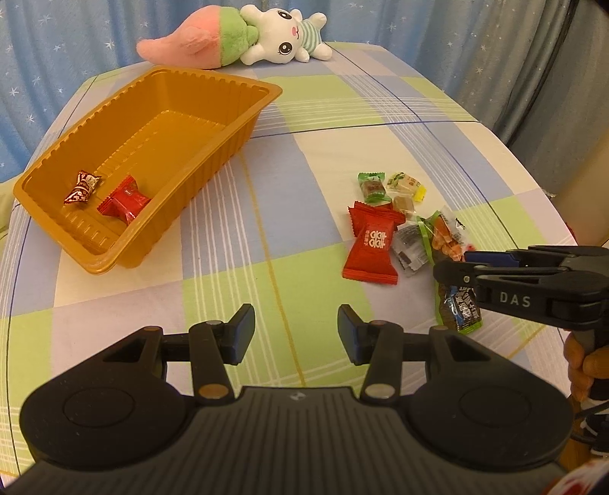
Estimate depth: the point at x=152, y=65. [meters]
Around 0.485m.
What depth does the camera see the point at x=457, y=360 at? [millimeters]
Somewhere near 76mm.
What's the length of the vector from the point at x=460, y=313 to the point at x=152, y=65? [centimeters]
Around 70.4cm, point to point.
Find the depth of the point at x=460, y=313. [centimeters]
Depth: 20.6cm.
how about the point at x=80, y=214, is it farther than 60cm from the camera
nope
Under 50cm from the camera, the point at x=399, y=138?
yep
